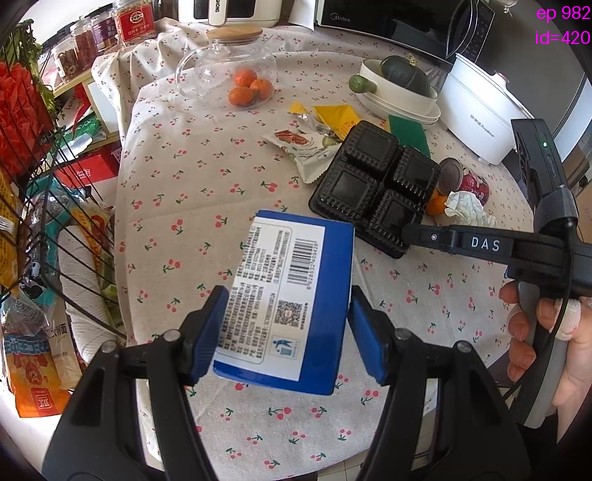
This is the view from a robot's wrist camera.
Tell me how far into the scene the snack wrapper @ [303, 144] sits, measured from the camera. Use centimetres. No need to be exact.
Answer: 27
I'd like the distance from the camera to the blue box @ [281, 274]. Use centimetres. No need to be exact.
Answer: 11
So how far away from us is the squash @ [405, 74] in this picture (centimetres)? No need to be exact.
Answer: 27
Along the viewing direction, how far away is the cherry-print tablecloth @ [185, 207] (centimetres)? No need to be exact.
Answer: 22
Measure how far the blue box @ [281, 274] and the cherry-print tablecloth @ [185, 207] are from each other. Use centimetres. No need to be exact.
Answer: 16
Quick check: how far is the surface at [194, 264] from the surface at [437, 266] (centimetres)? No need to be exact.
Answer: 25
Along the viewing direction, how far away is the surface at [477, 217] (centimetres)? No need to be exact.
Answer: 19
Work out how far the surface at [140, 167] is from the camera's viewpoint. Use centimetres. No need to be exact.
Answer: 24
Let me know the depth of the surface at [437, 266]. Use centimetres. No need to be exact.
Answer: 21
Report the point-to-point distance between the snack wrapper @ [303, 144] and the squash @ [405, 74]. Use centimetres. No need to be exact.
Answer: 23
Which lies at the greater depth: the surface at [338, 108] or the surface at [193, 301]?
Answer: surface at [338, 108]
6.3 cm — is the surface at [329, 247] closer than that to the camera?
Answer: no
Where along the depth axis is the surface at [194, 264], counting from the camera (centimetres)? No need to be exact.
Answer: 20
